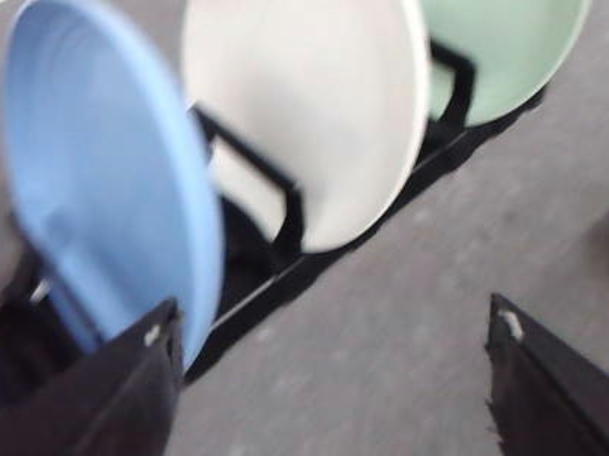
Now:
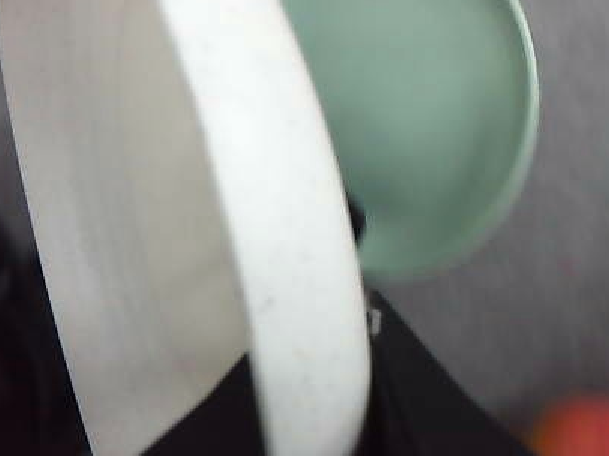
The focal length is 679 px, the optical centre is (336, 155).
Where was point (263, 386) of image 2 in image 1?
on the gripper
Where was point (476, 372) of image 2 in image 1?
[591, 185]
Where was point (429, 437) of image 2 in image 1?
on the gripper
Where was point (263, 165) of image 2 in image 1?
moved
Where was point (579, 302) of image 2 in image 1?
out of view
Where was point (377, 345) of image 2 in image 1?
on the gripper
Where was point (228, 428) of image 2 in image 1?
on the gripper
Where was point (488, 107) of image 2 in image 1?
out of view
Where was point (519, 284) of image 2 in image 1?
out of view
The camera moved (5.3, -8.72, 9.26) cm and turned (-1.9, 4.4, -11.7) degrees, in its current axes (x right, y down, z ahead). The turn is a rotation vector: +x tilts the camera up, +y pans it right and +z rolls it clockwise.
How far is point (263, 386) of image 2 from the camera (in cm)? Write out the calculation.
Same point in image 1: it moves with the camera, so can't triangulate
Estimated depth ≈ 7.3 cm
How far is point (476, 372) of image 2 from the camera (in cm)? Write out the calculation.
Same point in image 1: (591, 185)
Lens distortion: small
Corrected for the turn = (591, 185) rotated by (1.9, -4.4, 11.7) degrees = (524, 207)
Shift in y = 207 - 372 = -165 px
Pixels from centre = 207 - 155 = 52 px
Depth = (focal length × move down - pixels from centre × move ahead) / shift = (679 × (-8.72) - 52 × 9.26) / (-165) = (-5920.88 - 481.52) / (-165) = -6402.4 / (-165) = 38.8 cm
